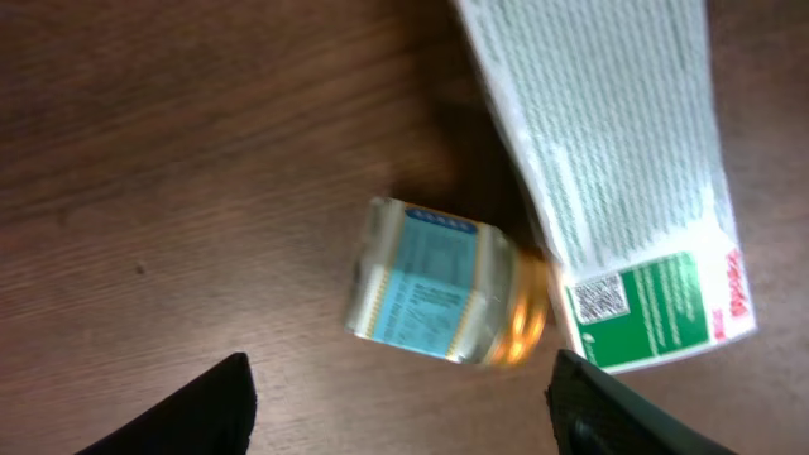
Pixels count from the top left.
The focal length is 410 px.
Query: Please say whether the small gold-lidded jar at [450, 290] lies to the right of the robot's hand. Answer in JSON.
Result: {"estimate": true}
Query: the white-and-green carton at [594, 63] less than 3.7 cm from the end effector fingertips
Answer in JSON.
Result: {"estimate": false}
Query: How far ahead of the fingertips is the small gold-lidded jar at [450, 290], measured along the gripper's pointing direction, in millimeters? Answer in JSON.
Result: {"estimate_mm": 15}
